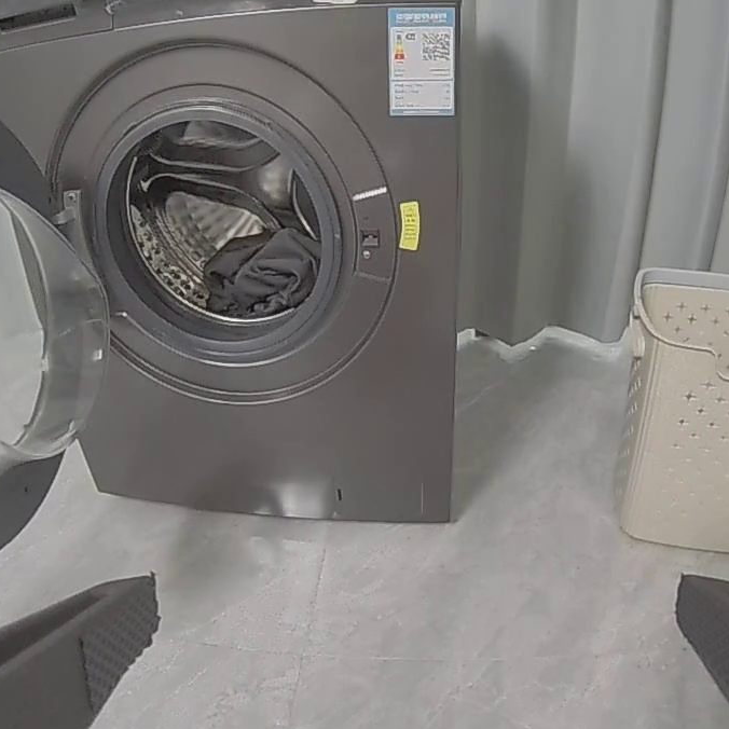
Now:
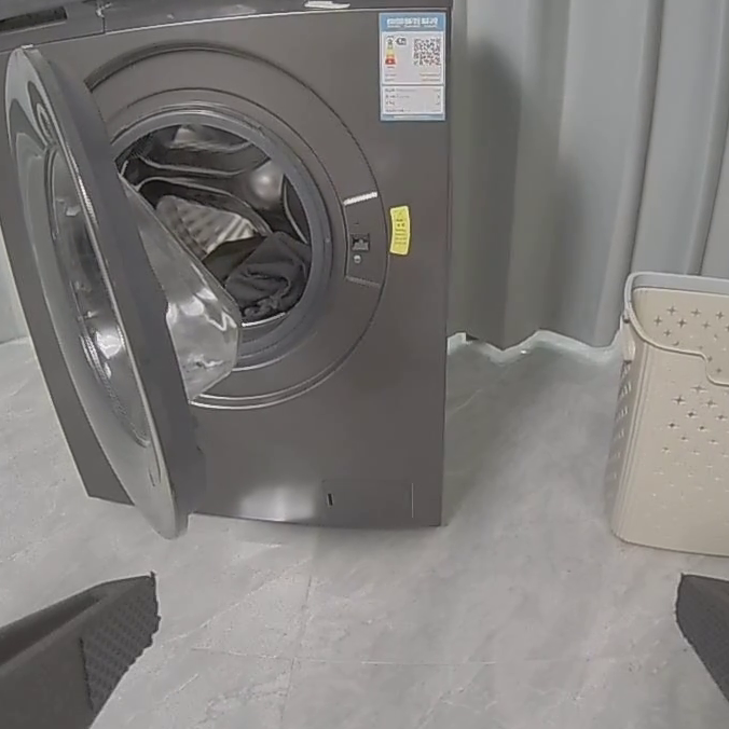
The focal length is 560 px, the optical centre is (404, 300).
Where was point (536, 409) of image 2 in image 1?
[545, 405]
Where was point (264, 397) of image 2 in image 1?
[273, 393]
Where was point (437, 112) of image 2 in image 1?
[446, 107]
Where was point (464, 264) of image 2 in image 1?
[473, 260]
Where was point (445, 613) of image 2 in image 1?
[454, 608]
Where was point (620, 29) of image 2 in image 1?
[630, 24]
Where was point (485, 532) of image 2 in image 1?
[494, 528]
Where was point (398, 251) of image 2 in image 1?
[407, 247]
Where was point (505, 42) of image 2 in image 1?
[514, 37]
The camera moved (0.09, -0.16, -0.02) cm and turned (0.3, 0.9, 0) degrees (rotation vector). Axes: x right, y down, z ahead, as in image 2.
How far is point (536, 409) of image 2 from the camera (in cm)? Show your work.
Match in image 1: (545, 405)
Lens distortion: small
Without the rotation = (545, 405) rotated by (-0.3, -0.9, 0) degrees = (536, 408)
Parallax in y = 408 - 409 = -1 px, too small to triangulate
Estimated depth ≈ 114.1 cm
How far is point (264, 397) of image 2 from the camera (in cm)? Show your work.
Match in image 1: (273, 393)
Lens distortion: small
Without the rotation = (273, 393) rotated by (-0.3, -0.9, 0) degrees = (264, 396)
Parallax in y = 396 - 397 = -1 px, too small to triangulate
Estimated depth ≈ 73.9 cm
